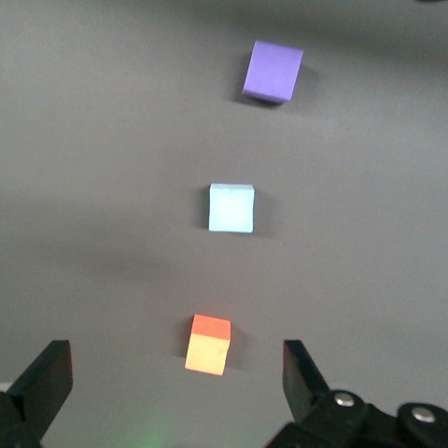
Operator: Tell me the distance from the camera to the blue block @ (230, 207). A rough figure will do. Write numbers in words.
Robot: twenty inches
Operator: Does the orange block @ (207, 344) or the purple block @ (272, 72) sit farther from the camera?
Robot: the orange block
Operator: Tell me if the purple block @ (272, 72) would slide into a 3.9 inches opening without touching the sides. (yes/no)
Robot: yes
